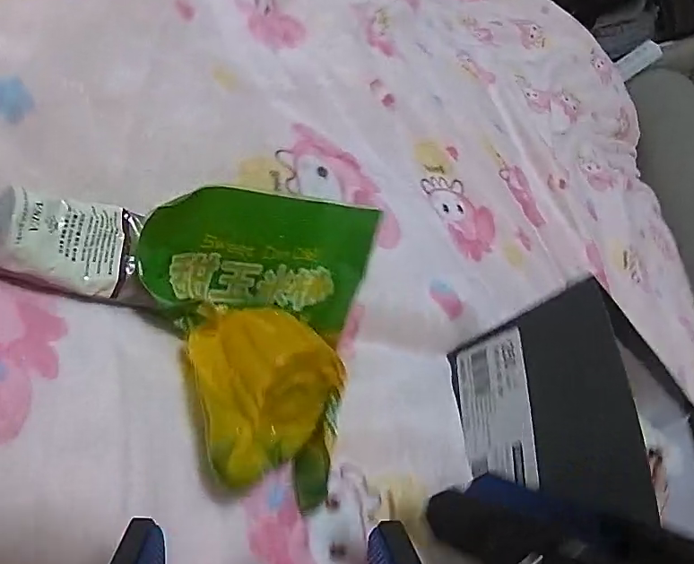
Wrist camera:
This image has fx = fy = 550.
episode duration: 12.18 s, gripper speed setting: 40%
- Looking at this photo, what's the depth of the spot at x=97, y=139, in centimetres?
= 20.4
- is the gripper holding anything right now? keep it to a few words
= doesn't look like it
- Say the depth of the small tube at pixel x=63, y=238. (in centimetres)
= 17.4
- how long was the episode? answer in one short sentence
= the episode lasted 12.18 s.
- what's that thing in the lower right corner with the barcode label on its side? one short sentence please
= it's a dark box with a white label on it.
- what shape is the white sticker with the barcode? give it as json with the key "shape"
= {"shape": "rectangle"}
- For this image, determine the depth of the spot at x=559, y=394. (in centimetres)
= 28.4
